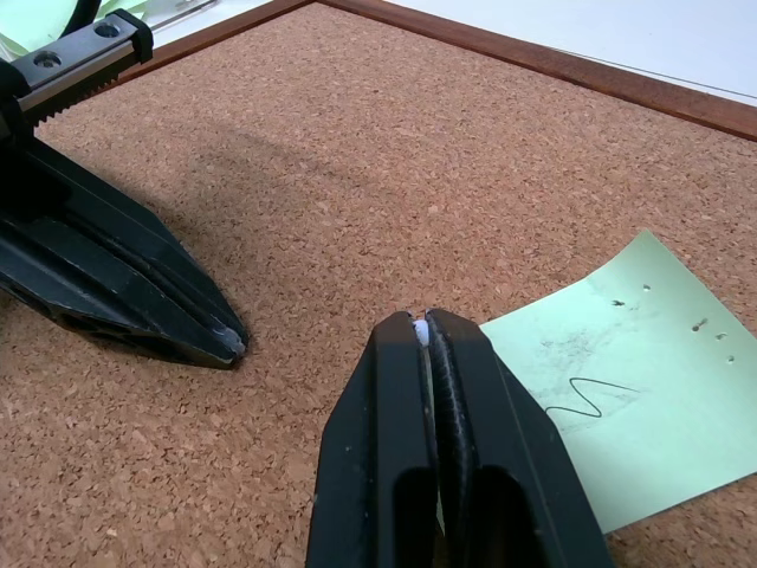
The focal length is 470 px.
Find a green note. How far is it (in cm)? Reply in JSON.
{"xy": [615, 414], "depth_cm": 9.9}
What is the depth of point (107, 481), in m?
0.101
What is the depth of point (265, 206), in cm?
15.6
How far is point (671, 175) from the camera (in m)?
0.148
